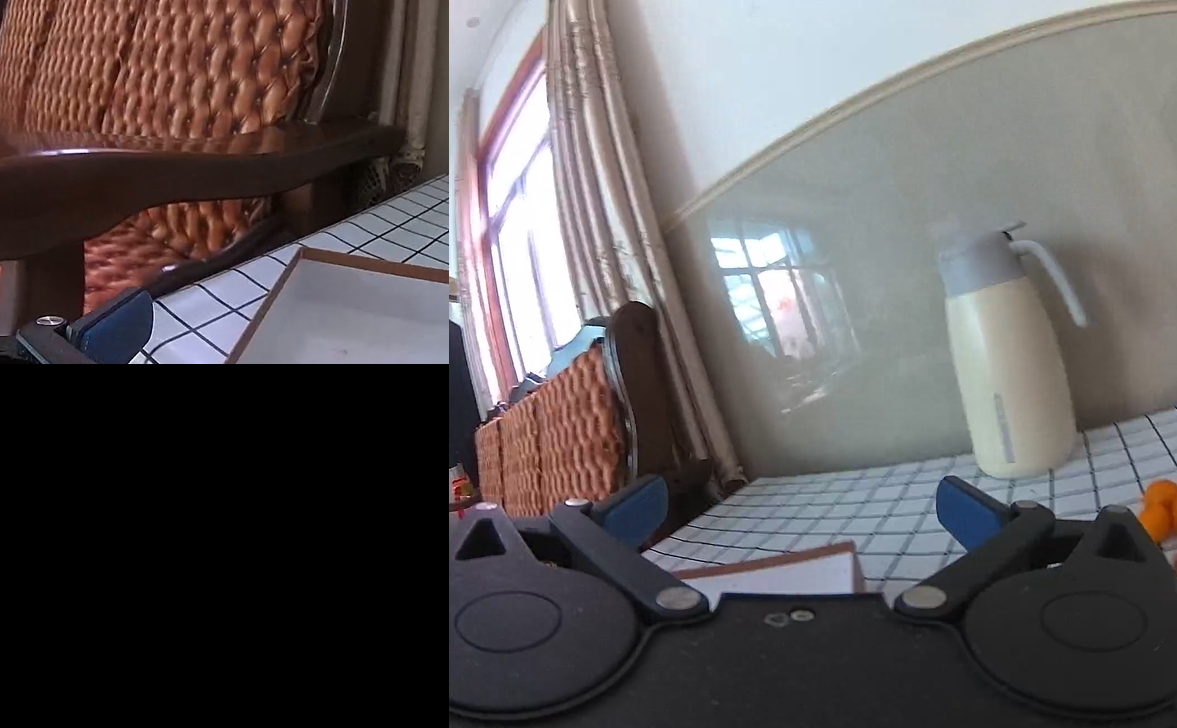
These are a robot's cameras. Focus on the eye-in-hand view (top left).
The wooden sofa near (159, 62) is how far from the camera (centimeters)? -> ~87.2 centimeters.
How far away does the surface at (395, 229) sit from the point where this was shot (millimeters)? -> ~495 millimeters.
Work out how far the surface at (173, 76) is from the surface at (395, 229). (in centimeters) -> ~49.6 centimeters.
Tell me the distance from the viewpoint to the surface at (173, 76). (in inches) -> ~32.9 inches.
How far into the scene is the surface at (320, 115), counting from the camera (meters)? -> ~0.636 meters.
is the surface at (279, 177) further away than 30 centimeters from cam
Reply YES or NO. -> YES.
